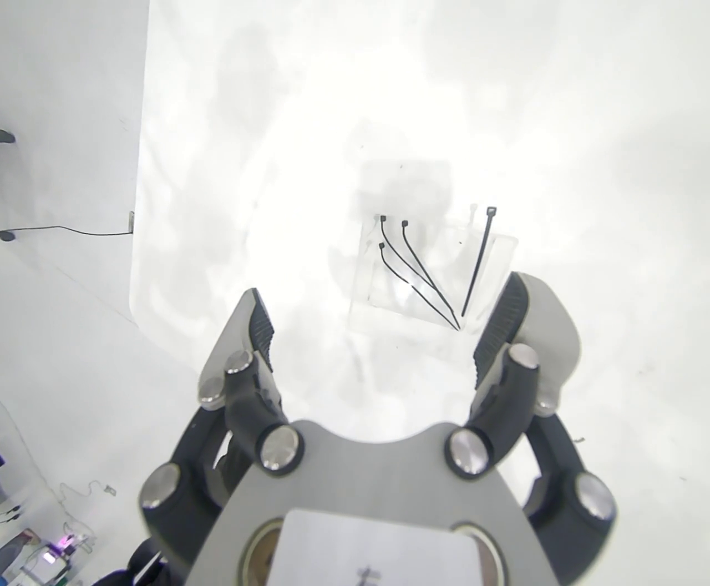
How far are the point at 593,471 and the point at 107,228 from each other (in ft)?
6.16

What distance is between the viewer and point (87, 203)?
121.8 cm

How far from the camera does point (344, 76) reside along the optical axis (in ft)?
0.56

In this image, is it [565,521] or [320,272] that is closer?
[565,521]

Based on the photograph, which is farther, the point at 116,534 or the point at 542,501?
the point at 116,534

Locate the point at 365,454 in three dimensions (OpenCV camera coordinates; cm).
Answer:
(-0.3, 4.2, 5.7)

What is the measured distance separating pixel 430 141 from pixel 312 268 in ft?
0.45

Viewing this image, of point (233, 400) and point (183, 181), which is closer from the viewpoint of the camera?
point (233, 400)

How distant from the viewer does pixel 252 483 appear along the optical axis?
0.05 metres

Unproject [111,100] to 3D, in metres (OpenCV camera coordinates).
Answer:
(-1.100, -0.720, 1.024)

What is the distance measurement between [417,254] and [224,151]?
18.6cm

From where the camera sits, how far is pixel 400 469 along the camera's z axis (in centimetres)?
5.5

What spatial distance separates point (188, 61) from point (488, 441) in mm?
307

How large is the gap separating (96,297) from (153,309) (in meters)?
1.74

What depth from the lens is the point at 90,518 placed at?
2296 millimetres

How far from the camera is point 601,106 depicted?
14.2cm

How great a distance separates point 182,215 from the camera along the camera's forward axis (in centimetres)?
24.3

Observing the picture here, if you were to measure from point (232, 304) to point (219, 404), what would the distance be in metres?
0.21

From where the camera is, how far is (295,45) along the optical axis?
0.572 ft

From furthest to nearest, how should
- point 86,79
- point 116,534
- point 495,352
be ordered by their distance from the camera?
point 116,534, point 86,79, point 495,352

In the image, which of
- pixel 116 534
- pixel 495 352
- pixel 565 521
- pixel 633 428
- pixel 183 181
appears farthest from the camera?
pixel 116 534

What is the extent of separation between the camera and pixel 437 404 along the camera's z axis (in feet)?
0.75

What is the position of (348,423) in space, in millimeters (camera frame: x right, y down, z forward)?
(-30, 162, 267)
